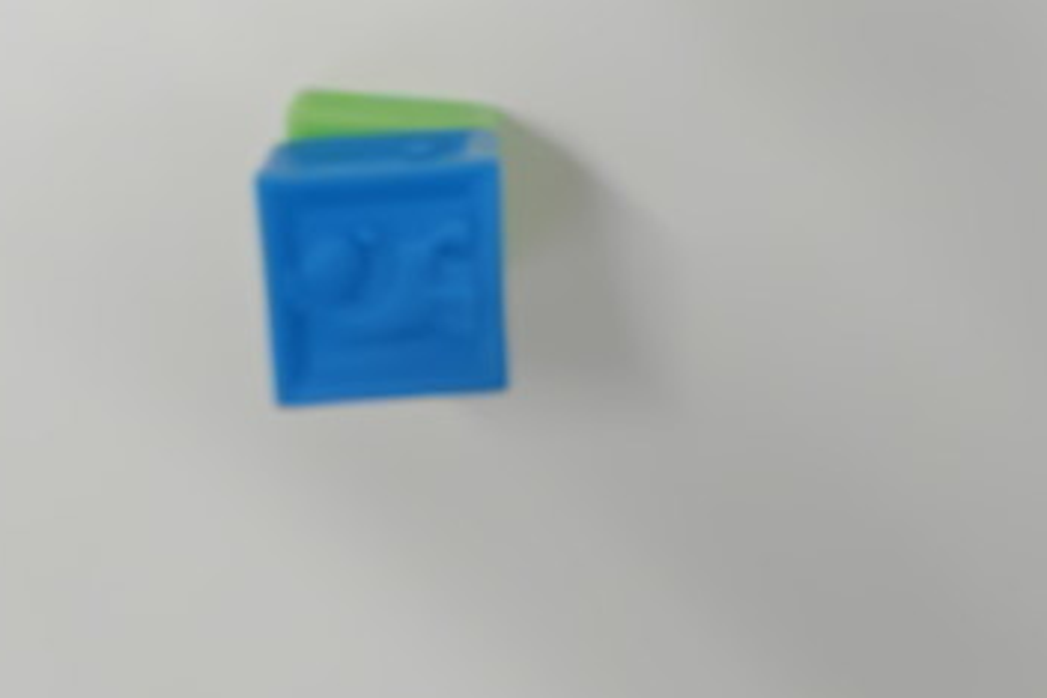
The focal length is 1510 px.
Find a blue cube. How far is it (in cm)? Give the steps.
Pixel: (377, 222)
Edges: (266, 275), (498, 257)
Size in pixels = sqrt((498 - 266)^2 + (275 - 257)^2) = 233 px
Real size: about 5.1 cm
Depth = focal length * real size / size in pixels = 1510 * 5.1 / 233 = 33.1 cm
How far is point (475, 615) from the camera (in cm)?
46.9
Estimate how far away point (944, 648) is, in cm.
47.1
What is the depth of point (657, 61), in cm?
42.0
